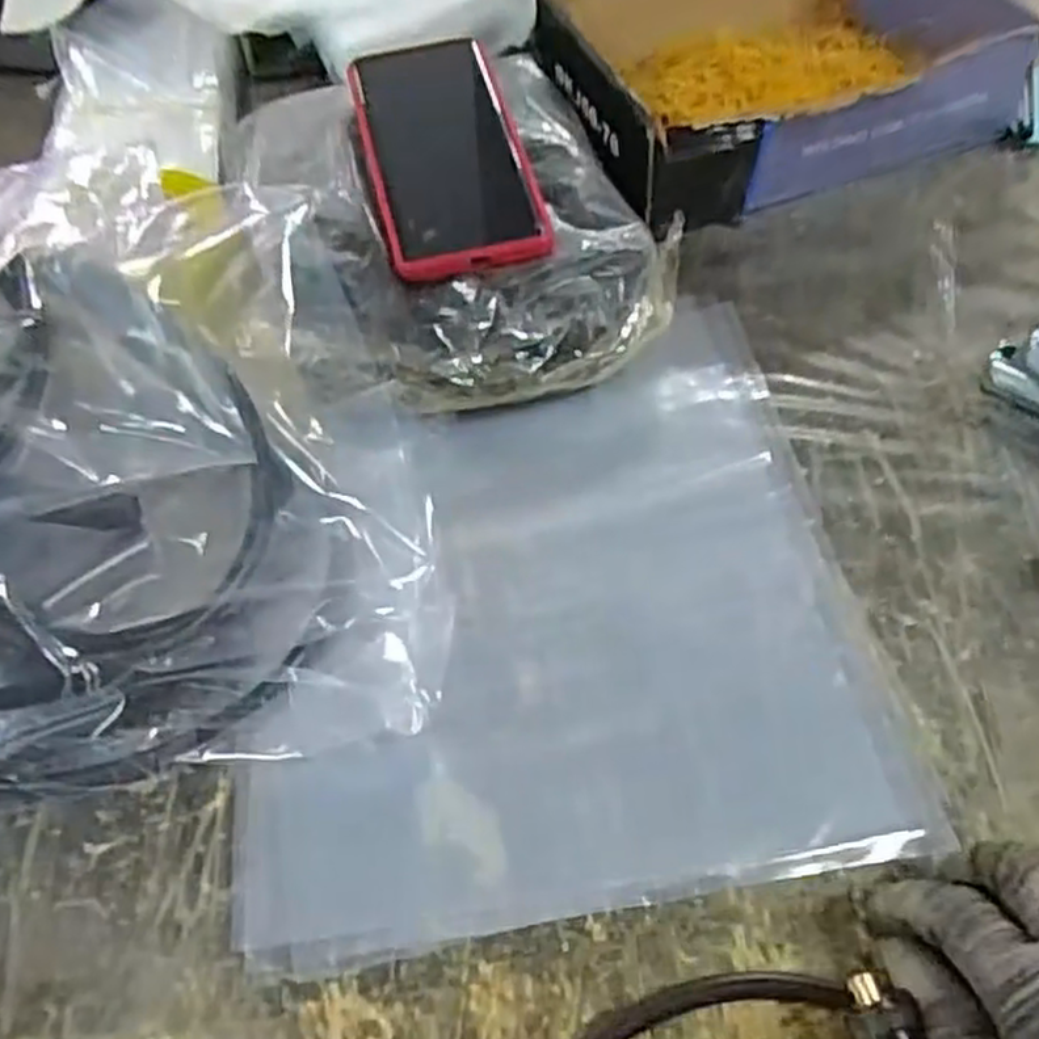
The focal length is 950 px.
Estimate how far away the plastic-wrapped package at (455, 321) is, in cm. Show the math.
Endpoints: (332, 85), (577, 390)
True span ~ 21.1 cm
Apparent span = sqrt((577 - 332)**2 + (390 - 85)**2) = 391 px
Depth = focal length * true span / apparent span = 950 * 21.1 / 391 = 51.3 cm
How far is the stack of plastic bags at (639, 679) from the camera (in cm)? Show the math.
Endpoints: (234, 943), (941, 801)
True span ~ 31.8 cm
Apparent span = sqrt((941 - 234)**2 + (943 - 801)**2) = 721 px
Depth = focal length * true span / apparent span = 950 * 31.8 / 721 = 41.9 cm
